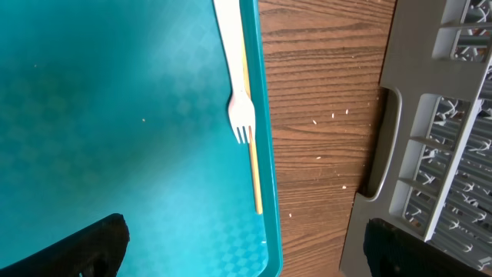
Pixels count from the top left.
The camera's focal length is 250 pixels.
Operator: The white fork at x=227, y=29: still ahead of the fingertips after they advance 0.25 m in the direction they face? Return JSON.
Robot: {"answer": false}
Operator: How far does the arm still need to advance before the fingertips are even with the teal tray at x=118, y=143 in meters? Return JSON.
Robot: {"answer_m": 0.131}
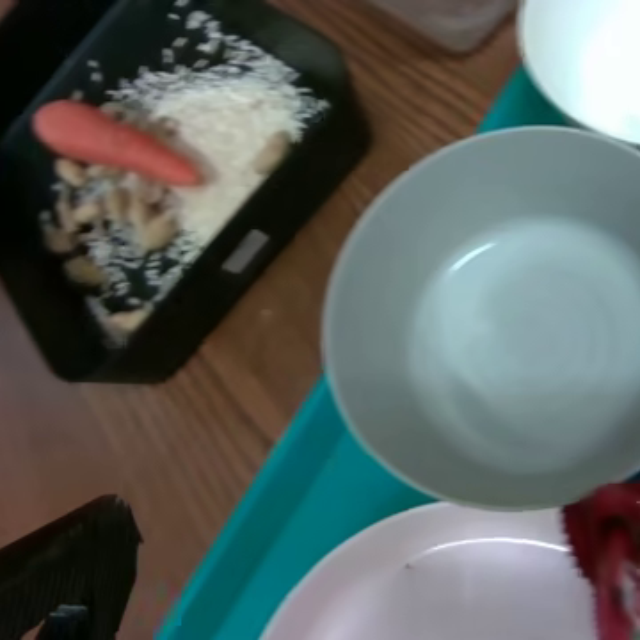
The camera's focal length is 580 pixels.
Operator: The black tray at x=24, y=72: still ahead of the fingertips after they advance 0.6 m in the direction they face? Return JSON.
Robot: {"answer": false}
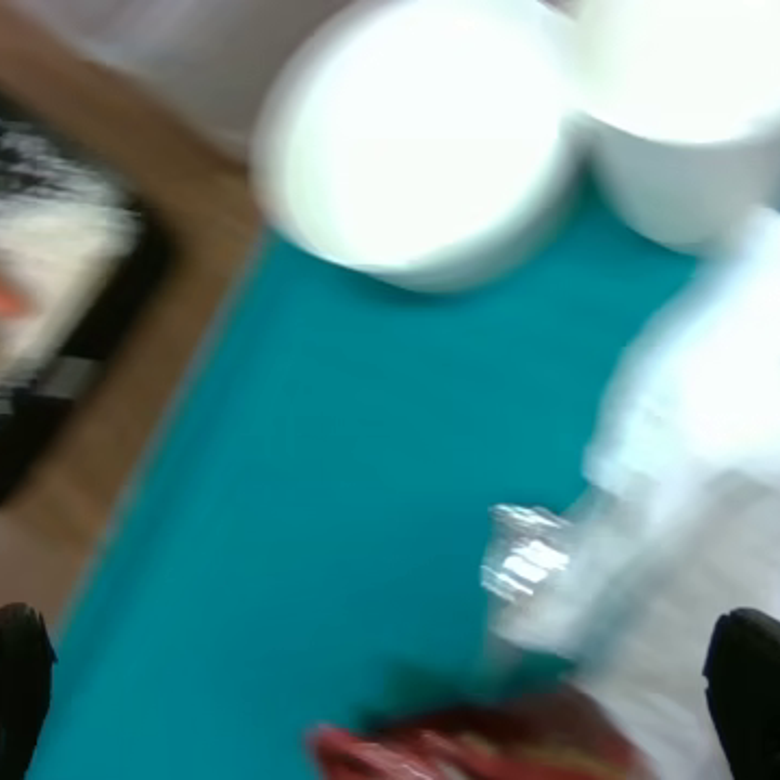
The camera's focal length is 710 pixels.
Operator: The teal tray at x=391, y=408: still ahead of the fingertips after they advance 0.1 m in the direction they face? Return JSON.
Robot: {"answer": true}
